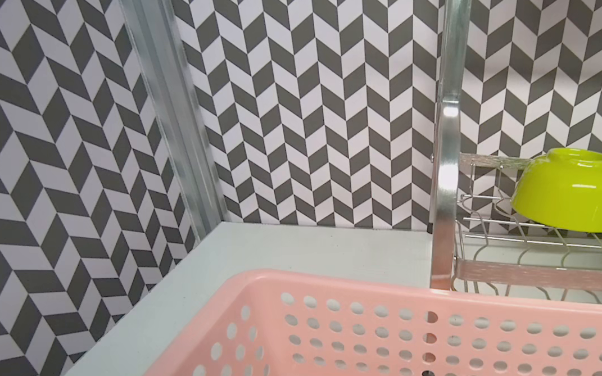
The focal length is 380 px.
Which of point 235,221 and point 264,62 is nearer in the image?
point 264,62

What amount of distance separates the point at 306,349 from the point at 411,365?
0.070 metres

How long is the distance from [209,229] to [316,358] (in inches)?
11.96

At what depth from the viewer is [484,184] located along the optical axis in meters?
0.424

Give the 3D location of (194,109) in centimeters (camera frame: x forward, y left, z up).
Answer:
(48.9, 11.4, 7.8)

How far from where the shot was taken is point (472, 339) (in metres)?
0.200

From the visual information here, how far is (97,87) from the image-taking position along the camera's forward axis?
16.55 inches

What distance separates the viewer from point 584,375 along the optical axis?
0.607 ft

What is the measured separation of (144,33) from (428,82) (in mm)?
295

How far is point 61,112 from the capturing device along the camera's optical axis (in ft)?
1.266

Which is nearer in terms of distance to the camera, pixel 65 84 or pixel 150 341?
pixel 150 341

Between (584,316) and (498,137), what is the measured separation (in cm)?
28.2

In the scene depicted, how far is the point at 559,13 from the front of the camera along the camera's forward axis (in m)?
0.364

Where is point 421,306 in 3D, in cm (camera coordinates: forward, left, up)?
(20.2, -6.9, -6.4)

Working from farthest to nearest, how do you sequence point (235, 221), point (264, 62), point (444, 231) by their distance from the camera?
point (235, 221)
point (264, 62)
point (444, 231)

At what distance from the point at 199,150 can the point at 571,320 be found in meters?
0.427

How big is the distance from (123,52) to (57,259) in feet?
0.668

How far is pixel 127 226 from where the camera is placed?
44.3 cm

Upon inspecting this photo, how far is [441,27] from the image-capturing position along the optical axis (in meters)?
0.385

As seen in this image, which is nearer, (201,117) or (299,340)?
(299,340)

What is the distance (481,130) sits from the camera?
42.0 cm

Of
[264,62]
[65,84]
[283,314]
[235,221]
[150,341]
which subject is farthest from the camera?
[235,221]

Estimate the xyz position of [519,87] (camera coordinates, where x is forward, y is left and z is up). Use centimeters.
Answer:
(39.4, -24.0, 10.5)
